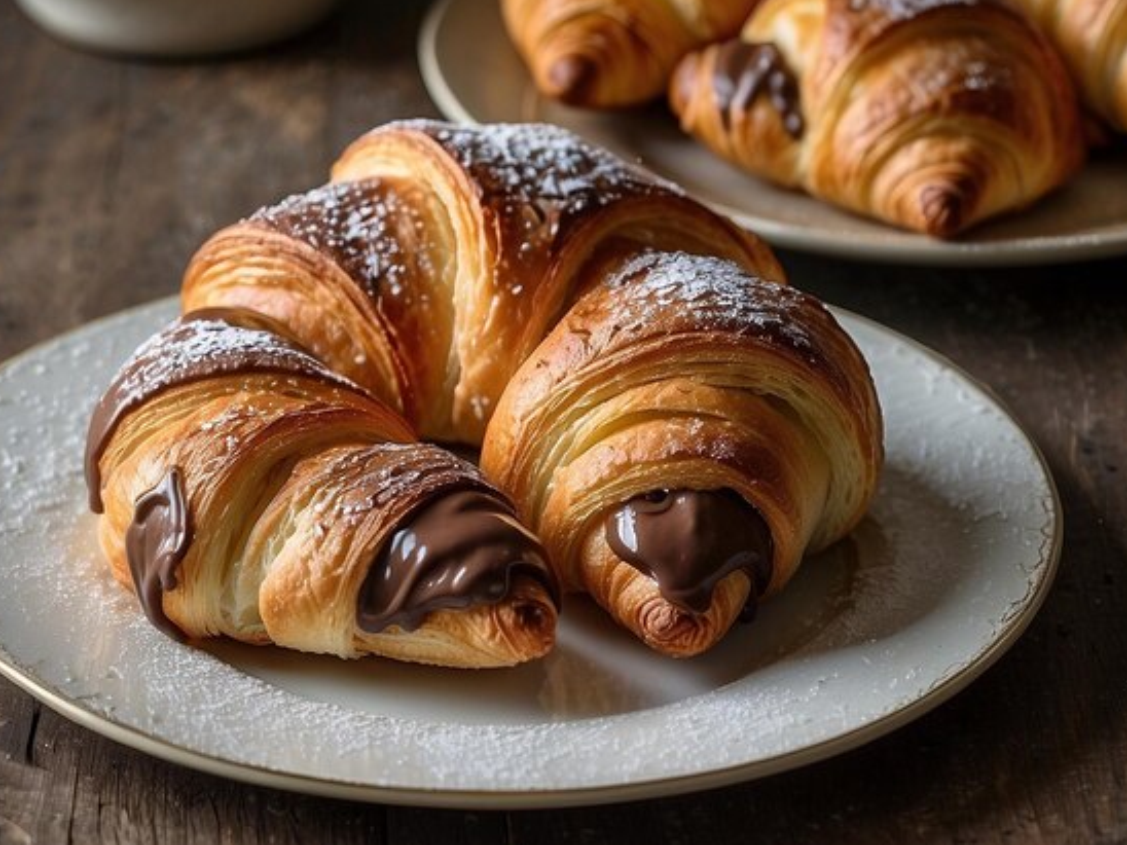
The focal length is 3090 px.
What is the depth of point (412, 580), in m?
0.524
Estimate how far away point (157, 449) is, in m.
0.551
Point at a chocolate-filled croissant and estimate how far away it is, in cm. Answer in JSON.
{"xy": [531, 381], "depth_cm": 56.0}
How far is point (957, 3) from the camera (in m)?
0.709
